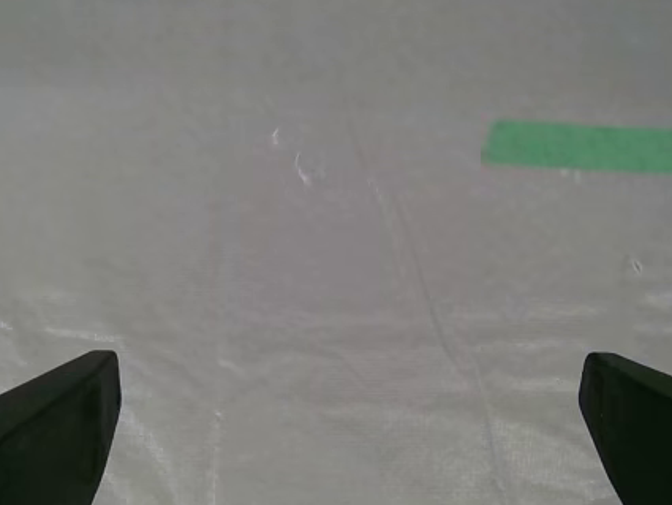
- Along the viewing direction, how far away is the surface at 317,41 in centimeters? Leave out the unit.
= 26.3
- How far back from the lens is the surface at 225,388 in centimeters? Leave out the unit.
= 26.2
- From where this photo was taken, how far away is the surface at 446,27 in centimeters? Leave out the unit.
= 26.7
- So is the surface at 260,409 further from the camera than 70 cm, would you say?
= No
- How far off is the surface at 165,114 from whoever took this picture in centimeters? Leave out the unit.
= 26.0
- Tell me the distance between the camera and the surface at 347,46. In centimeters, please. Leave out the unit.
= 26.4
